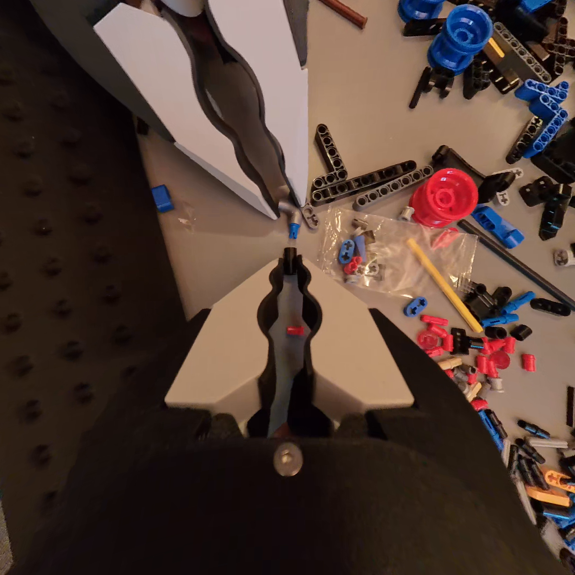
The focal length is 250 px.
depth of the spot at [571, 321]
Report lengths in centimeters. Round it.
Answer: 16 centimeters
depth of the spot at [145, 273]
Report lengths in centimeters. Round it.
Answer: 13 centimeters
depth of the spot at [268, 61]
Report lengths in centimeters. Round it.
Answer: 10 centimeters
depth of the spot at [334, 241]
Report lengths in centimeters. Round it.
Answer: 16 centimeters
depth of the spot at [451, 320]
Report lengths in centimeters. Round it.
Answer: 16 centimeters
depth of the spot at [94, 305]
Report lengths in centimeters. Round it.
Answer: 13 centimeters
